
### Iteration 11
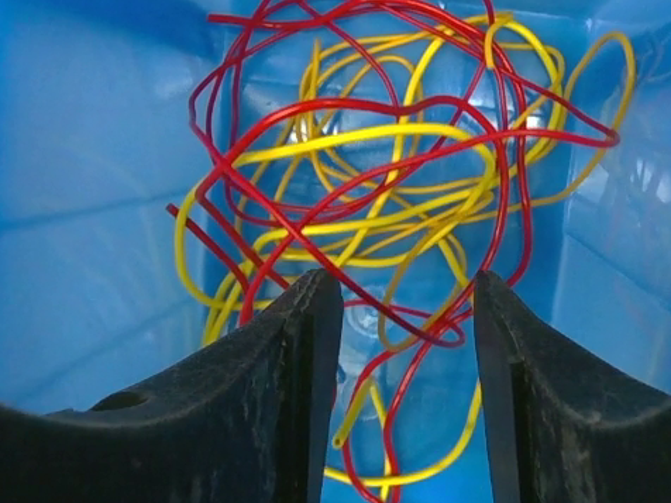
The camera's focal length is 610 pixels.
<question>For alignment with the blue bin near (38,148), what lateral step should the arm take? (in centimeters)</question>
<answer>Looks like 7.4 cm to the left.</answer>
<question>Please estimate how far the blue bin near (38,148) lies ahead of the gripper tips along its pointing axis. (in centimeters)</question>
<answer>0.8 cm.</answer>

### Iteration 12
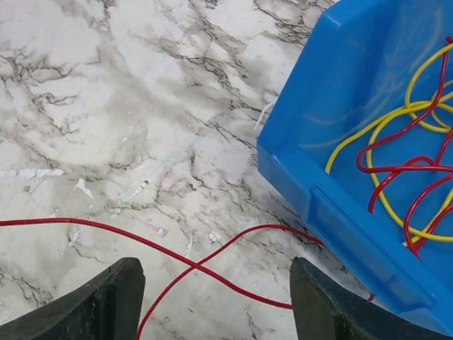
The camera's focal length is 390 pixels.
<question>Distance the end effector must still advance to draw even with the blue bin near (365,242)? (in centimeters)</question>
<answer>2.4 cm or so.</answer>
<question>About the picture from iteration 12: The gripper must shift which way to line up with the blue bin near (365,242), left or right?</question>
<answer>I'm going with right.</answer>
